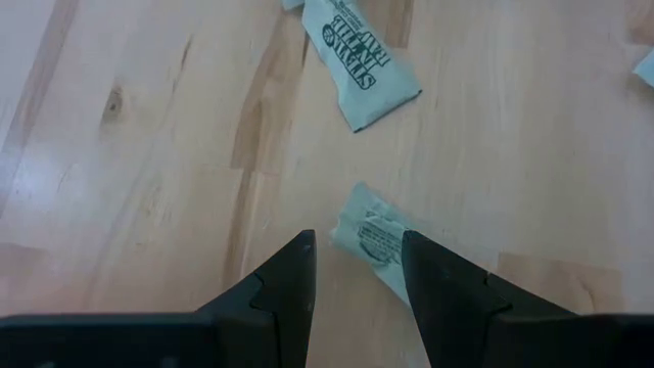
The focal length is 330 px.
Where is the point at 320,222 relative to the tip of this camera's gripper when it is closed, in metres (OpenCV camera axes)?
(-0.014, -0.005, 0.022)

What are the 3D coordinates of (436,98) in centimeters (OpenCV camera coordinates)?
(4.4, -3.7, 13.7)

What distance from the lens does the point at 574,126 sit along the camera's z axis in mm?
130

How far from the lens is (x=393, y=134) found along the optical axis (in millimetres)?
136

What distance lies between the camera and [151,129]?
0.476 ft

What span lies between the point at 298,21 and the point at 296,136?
5.5cm

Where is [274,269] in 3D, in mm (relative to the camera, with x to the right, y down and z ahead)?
(-13, 19, 76)

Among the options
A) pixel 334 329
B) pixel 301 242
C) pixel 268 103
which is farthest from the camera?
pixel 268 103

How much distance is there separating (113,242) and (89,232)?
12 millimetres

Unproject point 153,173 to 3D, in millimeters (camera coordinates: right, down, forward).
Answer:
(-75, -6, 141)

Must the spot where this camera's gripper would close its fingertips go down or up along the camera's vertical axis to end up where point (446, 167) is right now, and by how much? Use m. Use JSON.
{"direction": "up", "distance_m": 0.027}

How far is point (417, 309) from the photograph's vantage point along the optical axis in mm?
92

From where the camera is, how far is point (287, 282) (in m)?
0.070

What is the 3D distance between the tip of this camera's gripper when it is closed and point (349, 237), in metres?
0.013

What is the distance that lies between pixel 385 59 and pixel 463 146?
0.047 meters

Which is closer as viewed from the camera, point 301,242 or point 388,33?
point 301,242

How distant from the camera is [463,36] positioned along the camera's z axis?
141 millimetres

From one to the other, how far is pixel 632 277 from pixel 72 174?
22.7 centimetres

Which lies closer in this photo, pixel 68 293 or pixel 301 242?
pixel 301 242

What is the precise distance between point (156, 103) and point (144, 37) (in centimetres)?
3.6

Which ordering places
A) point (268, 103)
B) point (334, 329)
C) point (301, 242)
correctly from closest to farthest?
point (301, 242) → point (334, 329) → point (268, 103)

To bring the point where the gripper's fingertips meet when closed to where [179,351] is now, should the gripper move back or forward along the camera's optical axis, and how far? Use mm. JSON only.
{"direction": "back", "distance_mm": 74}

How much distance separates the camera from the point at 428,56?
14.1cm

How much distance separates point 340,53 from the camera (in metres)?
0.135

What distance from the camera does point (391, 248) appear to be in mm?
122

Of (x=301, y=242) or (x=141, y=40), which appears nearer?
(x=301, y=242)

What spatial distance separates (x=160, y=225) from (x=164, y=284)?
2.4 centimetres
